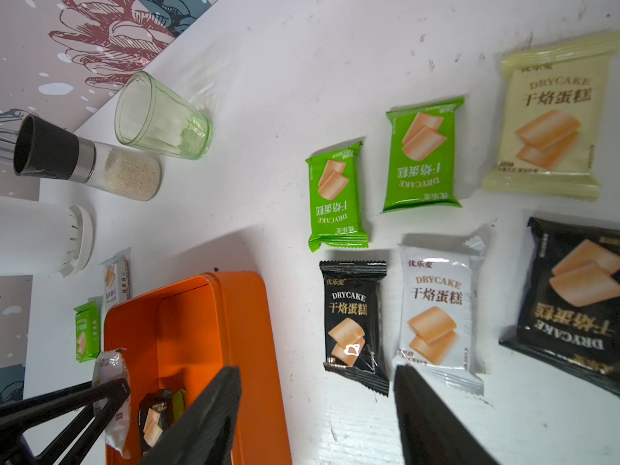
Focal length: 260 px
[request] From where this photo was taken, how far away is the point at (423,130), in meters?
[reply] 0.185
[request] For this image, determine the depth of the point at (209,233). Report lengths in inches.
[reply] 12.1
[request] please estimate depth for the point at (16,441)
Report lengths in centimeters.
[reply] 15.6
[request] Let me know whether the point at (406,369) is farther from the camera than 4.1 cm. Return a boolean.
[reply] True
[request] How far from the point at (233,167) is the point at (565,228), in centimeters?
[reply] 28.7
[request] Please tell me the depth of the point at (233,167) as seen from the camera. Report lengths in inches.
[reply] 11.8
